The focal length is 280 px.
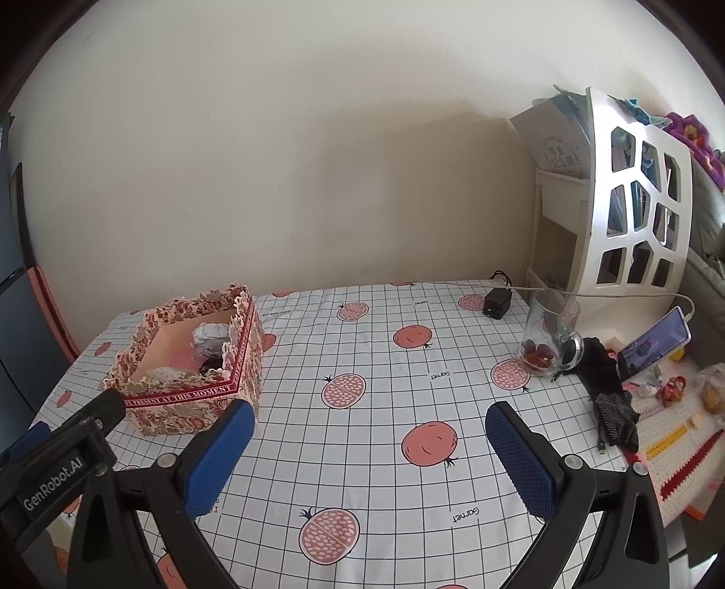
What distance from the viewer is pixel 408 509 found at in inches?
9.65

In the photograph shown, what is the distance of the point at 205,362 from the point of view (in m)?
0.443

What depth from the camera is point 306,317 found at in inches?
22.99

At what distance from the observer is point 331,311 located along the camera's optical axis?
23.38 inches

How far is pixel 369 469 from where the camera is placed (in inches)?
11.56

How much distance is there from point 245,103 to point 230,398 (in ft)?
2.157

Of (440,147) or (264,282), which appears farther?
(264,282)

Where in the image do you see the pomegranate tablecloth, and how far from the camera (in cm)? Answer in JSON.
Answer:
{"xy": [385, 475], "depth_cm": 28.4}

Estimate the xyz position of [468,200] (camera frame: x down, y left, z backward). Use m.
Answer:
(-0.288, -0.245, -0.600)

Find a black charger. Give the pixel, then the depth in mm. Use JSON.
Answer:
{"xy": [496, 303], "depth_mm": 497}

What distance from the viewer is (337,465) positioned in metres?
0.300

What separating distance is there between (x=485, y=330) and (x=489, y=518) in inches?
13.56

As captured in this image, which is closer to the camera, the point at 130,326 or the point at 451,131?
the point at 451,131

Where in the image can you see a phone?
(656, 341)

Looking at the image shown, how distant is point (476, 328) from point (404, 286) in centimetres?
21.8

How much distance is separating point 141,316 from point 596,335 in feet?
4.057

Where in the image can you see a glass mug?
(550, 338)

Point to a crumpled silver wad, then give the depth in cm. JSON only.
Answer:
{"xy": [209, 338], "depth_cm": 43.4}

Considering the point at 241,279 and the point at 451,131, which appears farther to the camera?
the point at 241,279

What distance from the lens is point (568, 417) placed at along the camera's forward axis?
296 millimetres

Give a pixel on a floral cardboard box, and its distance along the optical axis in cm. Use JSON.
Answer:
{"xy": [199, 399], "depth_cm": 30.7}

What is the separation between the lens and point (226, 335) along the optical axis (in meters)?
0.445

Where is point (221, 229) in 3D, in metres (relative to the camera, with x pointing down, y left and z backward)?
(-0.249, 0.402, -0.666)
